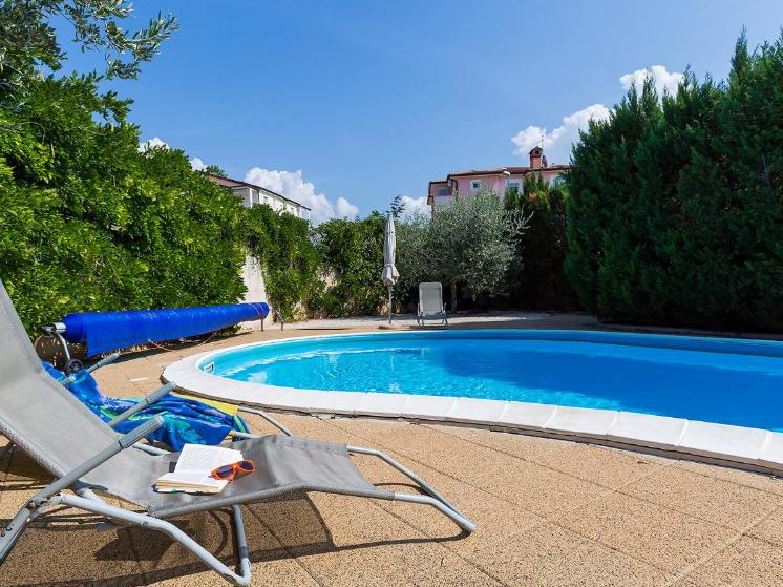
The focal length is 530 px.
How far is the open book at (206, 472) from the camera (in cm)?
214.8
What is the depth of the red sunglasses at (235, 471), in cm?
210.4
